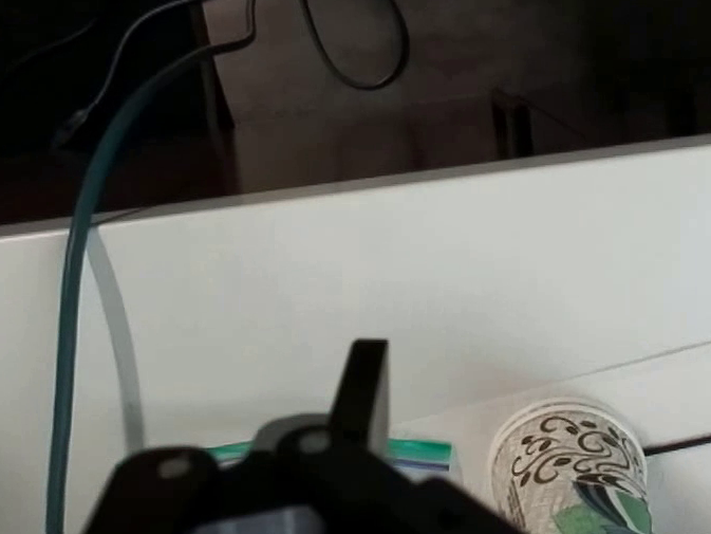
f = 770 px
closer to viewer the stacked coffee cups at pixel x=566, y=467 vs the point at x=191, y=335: The stacked coffee cups at pixel x=566, y=467
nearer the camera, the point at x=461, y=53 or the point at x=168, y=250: The point at x=168, y=250
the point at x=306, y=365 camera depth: 16.8 in
